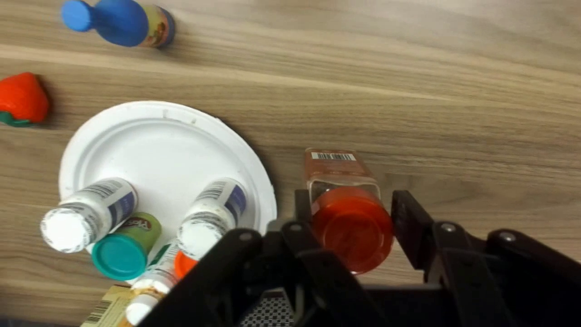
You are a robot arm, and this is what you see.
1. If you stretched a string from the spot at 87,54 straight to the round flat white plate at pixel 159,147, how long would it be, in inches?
4.1 inches.
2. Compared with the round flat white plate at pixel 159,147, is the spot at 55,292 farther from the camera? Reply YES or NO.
YES.
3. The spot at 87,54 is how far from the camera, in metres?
0.305 metres.
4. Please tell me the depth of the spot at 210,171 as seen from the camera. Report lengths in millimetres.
337 millimetres.
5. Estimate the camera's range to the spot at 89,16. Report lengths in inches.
7.5 inches.
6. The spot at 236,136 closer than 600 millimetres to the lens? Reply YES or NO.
YES.
